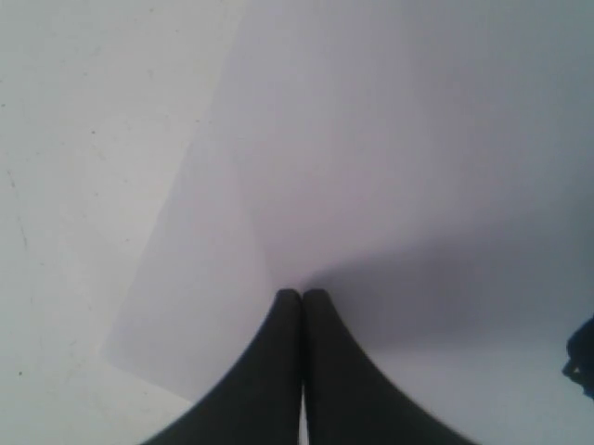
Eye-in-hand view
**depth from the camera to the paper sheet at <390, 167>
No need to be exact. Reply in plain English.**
The camera sees the paper sheet at <390, 167> at a depth of 12cm.

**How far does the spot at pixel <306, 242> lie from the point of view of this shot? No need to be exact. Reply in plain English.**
Measured from the camera, the spot at pixel <306, 242> is 12cm away.

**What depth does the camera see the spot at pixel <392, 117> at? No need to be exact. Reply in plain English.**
The depth at the spot at pixel <392, 117> is 11cm.

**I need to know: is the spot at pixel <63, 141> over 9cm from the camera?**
yes

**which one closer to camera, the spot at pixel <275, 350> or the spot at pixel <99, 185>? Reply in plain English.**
Weighing the spot at pixel <275, 350> against the spot at pixel <99, 185> for camera distance, the nearer is the spot at pixel <275, 350>.

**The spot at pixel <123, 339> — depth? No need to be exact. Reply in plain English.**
The spot at pixel <123, 339> lies at roughly 12cm from the camera.

